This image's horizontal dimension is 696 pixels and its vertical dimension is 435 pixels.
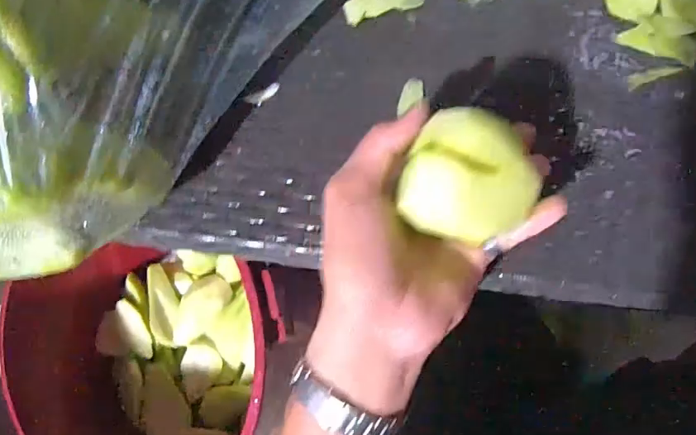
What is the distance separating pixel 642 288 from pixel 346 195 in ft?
0.68

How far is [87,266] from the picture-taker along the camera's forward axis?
0.82m

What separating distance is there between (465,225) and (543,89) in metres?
0.15

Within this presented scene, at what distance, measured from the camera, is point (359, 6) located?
14.55 inches

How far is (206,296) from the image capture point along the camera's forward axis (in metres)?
0.80

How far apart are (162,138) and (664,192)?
0.33 meters

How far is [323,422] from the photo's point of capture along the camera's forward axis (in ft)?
0.87

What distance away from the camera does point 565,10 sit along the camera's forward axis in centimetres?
33.7

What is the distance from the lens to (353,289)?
254 millimetres

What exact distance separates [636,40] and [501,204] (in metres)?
0.20

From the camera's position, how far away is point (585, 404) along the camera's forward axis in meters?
0.36

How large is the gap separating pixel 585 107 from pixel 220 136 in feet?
0.86

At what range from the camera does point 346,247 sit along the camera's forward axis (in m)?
0.26

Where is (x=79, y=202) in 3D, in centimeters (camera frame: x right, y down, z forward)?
(-15.5, -1.3, 26.4)

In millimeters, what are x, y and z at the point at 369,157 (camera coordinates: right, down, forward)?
(11, -31, 260)

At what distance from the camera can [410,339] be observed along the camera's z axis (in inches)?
9.96

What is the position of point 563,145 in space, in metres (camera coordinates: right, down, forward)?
(0.141, -0.050, 0.317)
